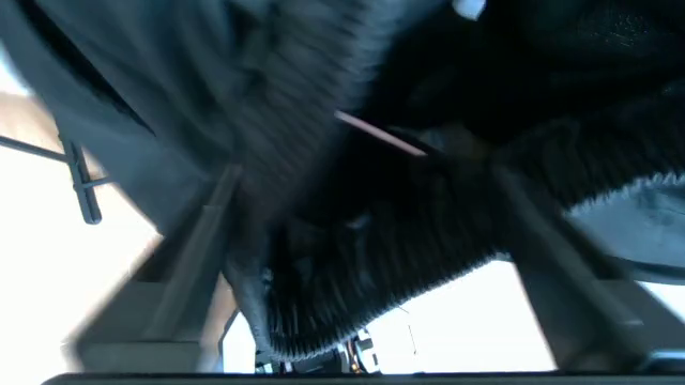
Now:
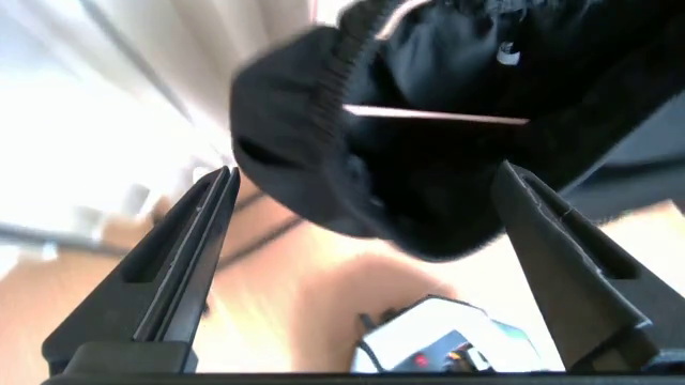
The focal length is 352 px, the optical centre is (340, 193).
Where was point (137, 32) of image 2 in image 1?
out of view
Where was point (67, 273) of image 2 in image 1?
out of view
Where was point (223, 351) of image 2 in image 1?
[107, 262]
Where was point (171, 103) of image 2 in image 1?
out of view
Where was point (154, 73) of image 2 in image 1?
out of view
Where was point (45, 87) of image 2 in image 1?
out of view
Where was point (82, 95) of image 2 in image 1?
out of view
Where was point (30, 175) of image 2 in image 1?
out of view
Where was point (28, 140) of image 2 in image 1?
out of view
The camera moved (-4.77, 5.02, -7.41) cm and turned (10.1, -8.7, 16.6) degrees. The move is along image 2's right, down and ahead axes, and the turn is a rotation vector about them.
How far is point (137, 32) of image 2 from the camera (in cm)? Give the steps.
In image 1: out of view, so can't triangulate
Depth ≈ 67.8 cm
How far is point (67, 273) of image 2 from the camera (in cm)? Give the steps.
In image 1: out of view, so can't triangulate
Depth ≈ 128.0 cm
